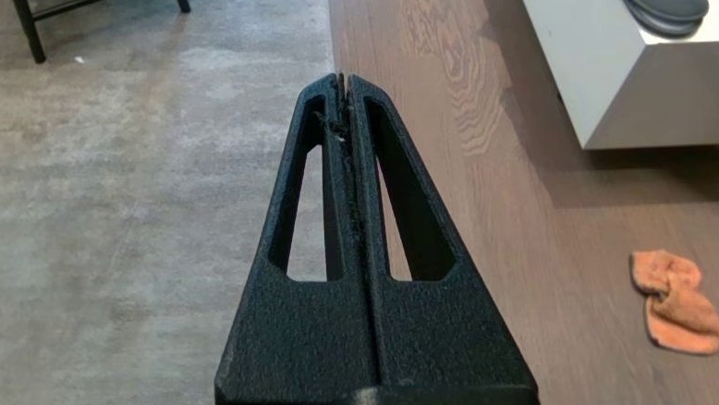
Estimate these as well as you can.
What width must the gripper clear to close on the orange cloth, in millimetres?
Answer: 103 mm
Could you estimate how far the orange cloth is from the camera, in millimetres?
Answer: 1070 mm
